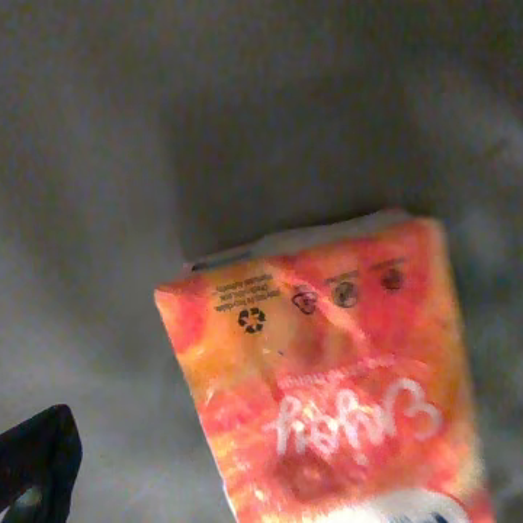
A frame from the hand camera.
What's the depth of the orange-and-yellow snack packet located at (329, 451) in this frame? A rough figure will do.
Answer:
9 cm.
